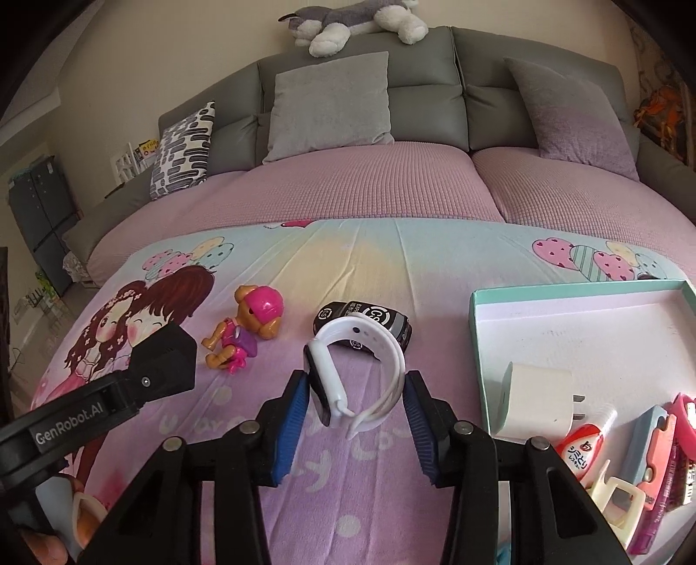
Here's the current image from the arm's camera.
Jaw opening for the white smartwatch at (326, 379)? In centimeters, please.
The white smartwatch at (326, 379): about 3.8 cm.
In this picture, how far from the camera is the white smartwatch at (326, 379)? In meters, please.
Somewhere near 0.108 m.
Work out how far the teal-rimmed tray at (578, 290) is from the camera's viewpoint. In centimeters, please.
15.1 cm from the camera.
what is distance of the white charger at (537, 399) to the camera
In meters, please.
The white charger at (537, 399) sits about 0.111 m away.
